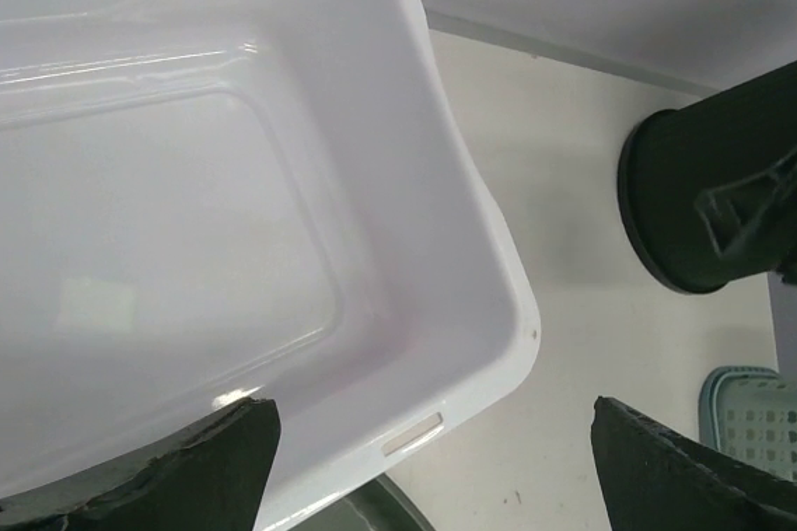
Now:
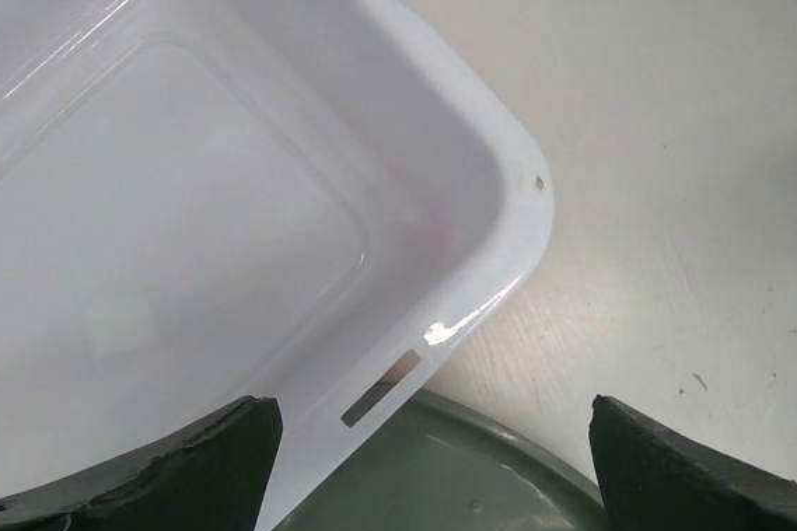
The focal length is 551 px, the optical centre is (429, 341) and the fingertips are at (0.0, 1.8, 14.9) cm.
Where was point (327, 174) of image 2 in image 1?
[328, 251]
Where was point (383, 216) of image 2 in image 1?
[360, 302]
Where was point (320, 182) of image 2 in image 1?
[320, 253]
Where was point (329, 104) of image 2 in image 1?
[354, 202]
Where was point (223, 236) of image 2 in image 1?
[224, 263]
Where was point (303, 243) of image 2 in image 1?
[290, 296]
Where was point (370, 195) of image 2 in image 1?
[357, 281]
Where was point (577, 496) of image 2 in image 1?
out of view
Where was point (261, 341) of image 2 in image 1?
[223, 364]
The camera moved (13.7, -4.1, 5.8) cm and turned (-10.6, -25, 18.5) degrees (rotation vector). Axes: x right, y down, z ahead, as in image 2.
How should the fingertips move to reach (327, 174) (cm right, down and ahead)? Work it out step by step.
Match in image 1: (328, 251)
Lens distortion: small
Without the rotation = (328, 251) rotated by (10.6, 25, -18.5) degrees = (527, 141)
Parallax in x = 527 − 327 = 200 px
Pixels from centre = 527 − 429 = 98 px
Depth = (focal length × move right − pixels from centre × move ahead) / parallax = (551 × 13.7 − 98 × 5.8) / 200 = (7548.7 − 568.4) / 200 = 6980.3 / 200 = 34.9 cm
Right of the camera = (x − centre x) × depth / focal length = (327 − 429) × 34.9 / 551 = -6.5 cm
Down from the camera = (y − centre y) × depth / focal length = (174 − 341) × 34.9 / 551 = -10.6 cm
From the fingertips = (right, down, depth) − fingertips = (-6.5, -10.6, 34.9) − (0.0, 1.8, 14.9) = (-6.5, -12.4, 20.0) cm
Would closing now pinch that exact spot? no
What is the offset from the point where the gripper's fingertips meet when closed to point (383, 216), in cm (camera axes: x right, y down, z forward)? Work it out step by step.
Match in image 1: (360, 302)
Lens distortion: small
Without the rotation = (360, 302) rotated by (10.6, 25, -18.5) degrees = (577, 179)
Parallax in x = 577 − 383 = 194 px
Pixels from centre = 577 − 429 = 148 px
Depth = (focal length × move right − pixels from centre × move ahead) / parallax = (551 × 13.7 − 148 × 5.8) / 194 = (7548.7 − 858.4) / 194 = 6690.3 / 194 = 34.5 cm
Right of the camera = (x − centre x) × depth / focal length = (383 − 429) × 34.5 / 551 = -2.9 cm
Down from the camera = (y − centre y) × depth / focal length = (216 − 341) × 34.5 / 551 = -7.8 cm
From the fingertips = (right, down, depth) − fingertips = (-2.9, -7.8, 34.5) − (0.0, 1.8, 14.9) = (-2.9, -9.6, 19.6) cm
Would closing now pinch that exact spot? no
